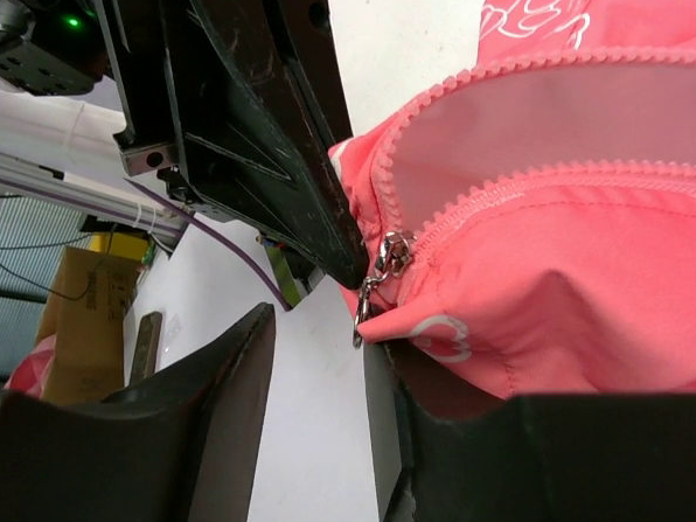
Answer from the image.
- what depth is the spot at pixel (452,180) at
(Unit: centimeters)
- Roughly 11.8 cm from the viewpoint.
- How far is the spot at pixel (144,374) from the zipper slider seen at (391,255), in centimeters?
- I'd say 76.8 cm.
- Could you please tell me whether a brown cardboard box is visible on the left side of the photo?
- Yes, there is a brown cardboard box on the left.
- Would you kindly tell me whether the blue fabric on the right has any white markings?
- The fabric on the right is pink rather than blue, and it does have white markings.
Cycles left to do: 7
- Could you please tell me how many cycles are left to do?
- 7 cycles.
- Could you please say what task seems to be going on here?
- Operating a zipper on a pink fabric item.
